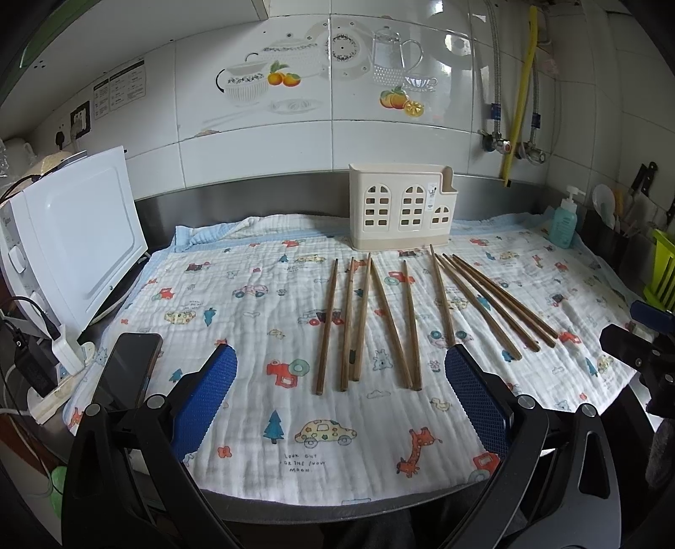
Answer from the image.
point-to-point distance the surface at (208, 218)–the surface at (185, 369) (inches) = 15
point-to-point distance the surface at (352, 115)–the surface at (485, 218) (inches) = 17
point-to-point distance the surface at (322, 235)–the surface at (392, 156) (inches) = 9
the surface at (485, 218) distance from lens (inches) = 23
